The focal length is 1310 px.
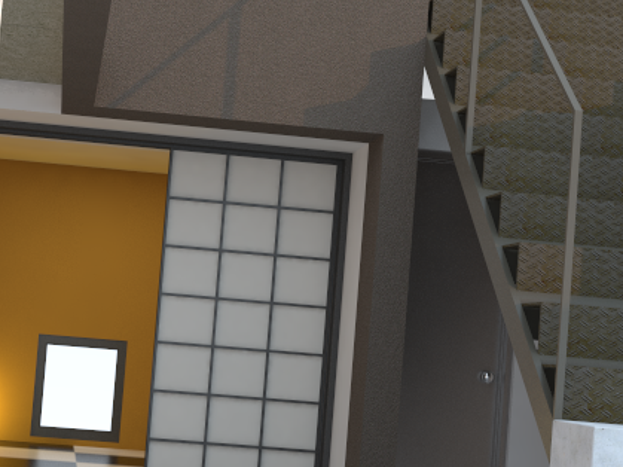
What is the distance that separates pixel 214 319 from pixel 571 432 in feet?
9.92

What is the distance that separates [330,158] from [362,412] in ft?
4.88

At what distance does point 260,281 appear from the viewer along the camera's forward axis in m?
7.11

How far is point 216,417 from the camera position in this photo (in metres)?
7.01

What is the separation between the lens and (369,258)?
21.5 ft

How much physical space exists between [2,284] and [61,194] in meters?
0.80

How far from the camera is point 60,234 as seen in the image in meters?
9.58

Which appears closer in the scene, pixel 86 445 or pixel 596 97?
pixel 596 97

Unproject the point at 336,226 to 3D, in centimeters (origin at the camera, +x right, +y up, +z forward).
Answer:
(13, 3, 719)

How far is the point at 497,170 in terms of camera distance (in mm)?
5579

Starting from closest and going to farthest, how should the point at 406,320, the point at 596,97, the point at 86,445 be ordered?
the point at 596,97
the point at 406,320
the point at 86,445

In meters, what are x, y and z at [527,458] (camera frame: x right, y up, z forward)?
(1.09, -1.15, 6.83)

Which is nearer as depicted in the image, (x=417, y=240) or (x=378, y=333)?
(x=378, y=333)

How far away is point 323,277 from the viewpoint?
23.6 feet

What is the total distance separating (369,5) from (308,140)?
76cm

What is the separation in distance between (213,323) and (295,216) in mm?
735

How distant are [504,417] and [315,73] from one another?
6.62ft

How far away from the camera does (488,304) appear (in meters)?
6.97

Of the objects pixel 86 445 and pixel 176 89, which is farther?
pixel 86 445

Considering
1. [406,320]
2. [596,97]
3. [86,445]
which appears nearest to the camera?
[596,97]

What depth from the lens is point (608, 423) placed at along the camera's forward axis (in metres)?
4.54

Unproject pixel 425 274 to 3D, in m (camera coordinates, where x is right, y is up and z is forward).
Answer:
(0.59, -0.21, 6.92)

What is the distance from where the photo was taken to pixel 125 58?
6280 mm
